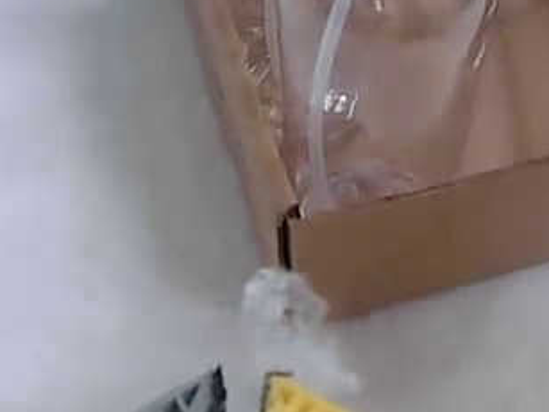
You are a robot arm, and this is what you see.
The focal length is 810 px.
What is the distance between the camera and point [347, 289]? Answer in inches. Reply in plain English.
It's roughly 7.4 inches from the lens.

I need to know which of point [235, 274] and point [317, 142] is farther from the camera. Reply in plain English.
Point [235, 274], it's more distant.

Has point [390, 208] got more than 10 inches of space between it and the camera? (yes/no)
No

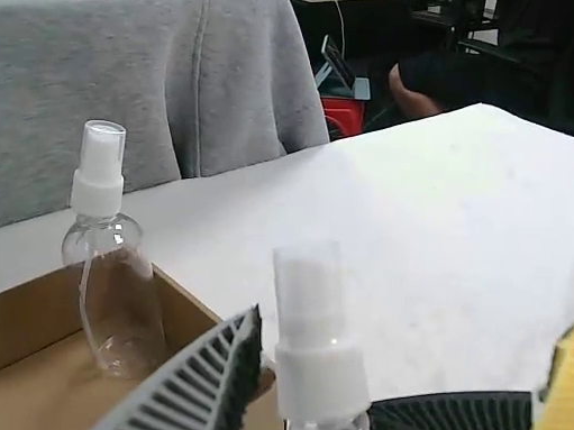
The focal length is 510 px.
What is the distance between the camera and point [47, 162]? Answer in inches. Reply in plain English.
It's roughly 16.6 inches from the lens.

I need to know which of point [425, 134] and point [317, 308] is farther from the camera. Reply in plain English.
Point [425, 134], it's more distant.

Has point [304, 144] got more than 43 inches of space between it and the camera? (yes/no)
No

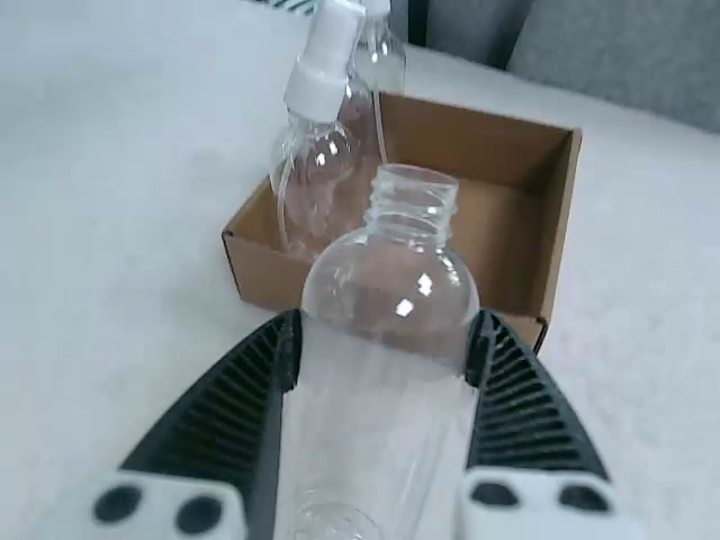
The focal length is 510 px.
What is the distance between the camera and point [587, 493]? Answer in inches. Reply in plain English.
It's roughly 3.0 inches from the lens.

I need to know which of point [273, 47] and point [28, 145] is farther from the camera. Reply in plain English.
Point [273, 47], it's more distant.

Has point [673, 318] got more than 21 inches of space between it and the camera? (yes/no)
No

